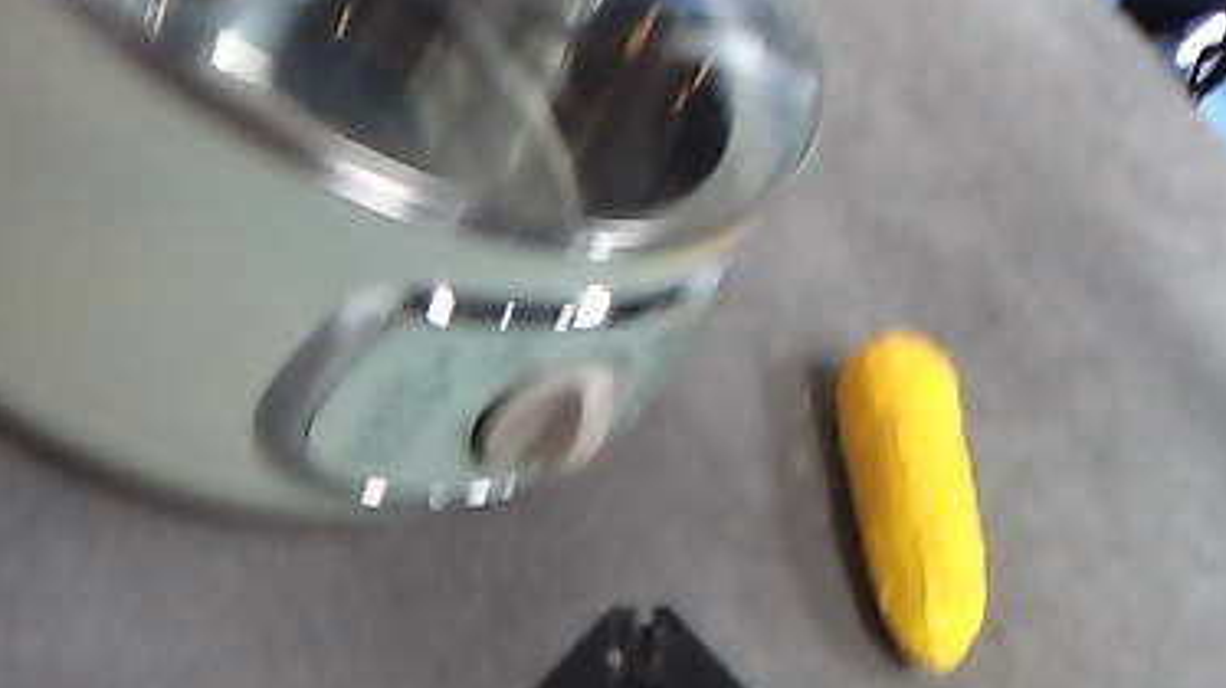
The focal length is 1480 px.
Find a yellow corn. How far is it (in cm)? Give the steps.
Position in the image: (899, 398)
Edge pixels: (857, 510), (974, 492)
Size in the image = √((974 − 857)² + (510 − 492)²) = 118 px
Actual size ≈ 4.1 cm
Depth = focal length × actual size / size in the image = 1480 × 4.1 / 118 = 51.4 cm
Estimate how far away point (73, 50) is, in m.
0.285
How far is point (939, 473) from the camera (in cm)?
51.6
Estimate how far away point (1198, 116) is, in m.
0.963
